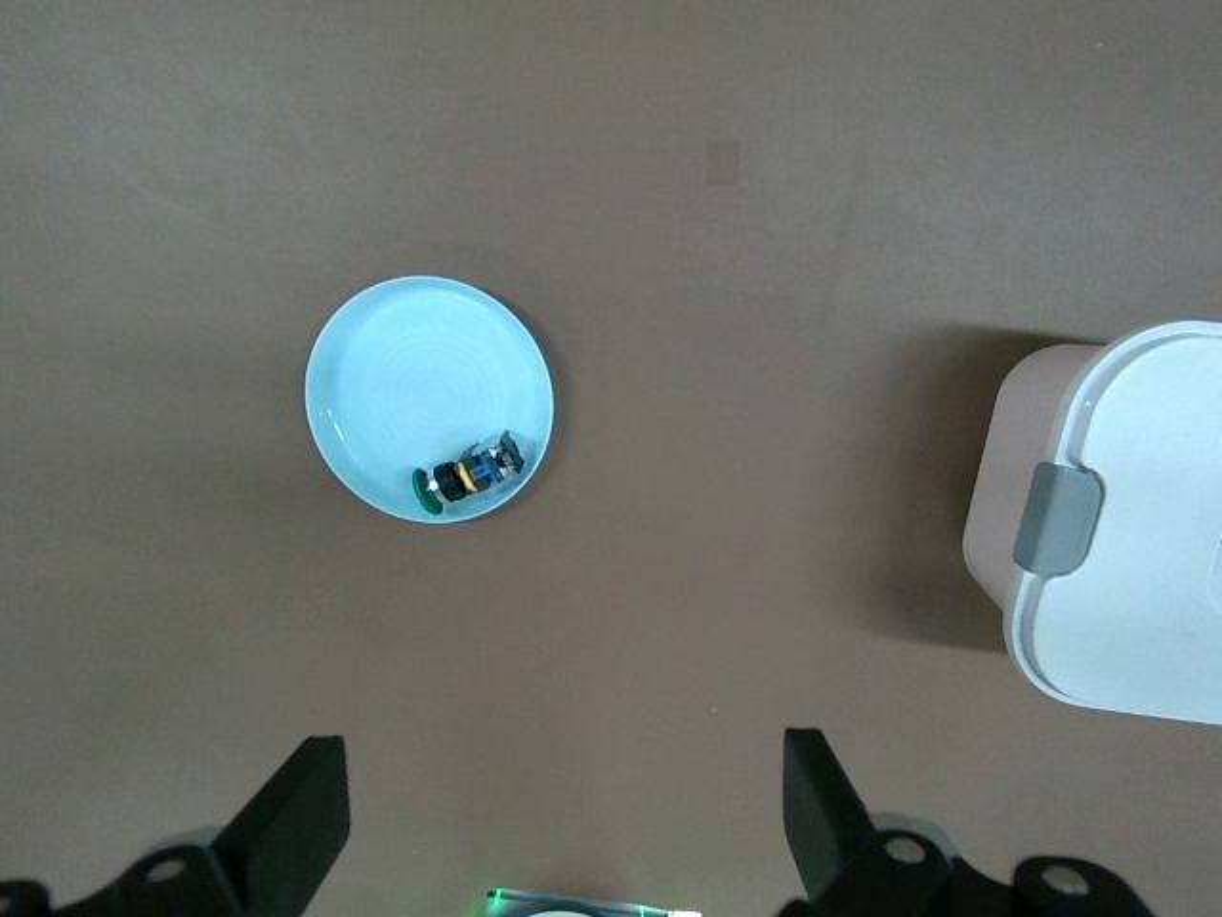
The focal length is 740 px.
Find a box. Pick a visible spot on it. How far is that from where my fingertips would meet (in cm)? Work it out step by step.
Where the fingertips would meet: at (570, 746), depth ≈ 16.4 cm
Box: at (1146, 554), depth ≈ 42.8 cm
Forward = object depth - fingertip depth = 42.8 - 16.4 = 26.4 cm
Right of the fingertips ≈ 32.0 cm
Down from the fingertips ≈ -1.1 cm
Total distance = √(forward² + right² + down²) = √(26.4² + 32.0² + (-1.1)²) = 41.5 cm
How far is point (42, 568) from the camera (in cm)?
61.1
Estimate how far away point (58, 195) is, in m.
0.545
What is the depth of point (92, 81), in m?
0.527
